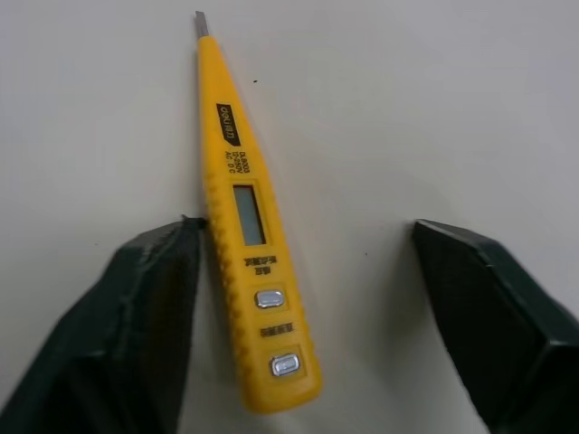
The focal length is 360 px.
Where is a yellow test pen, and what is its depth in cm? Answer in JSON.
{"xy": [278, 366], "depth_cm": 7.7}
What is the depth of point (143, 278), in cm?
6.3
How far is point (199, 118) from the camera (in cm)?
10.8
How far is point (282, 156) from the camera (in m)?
0.103
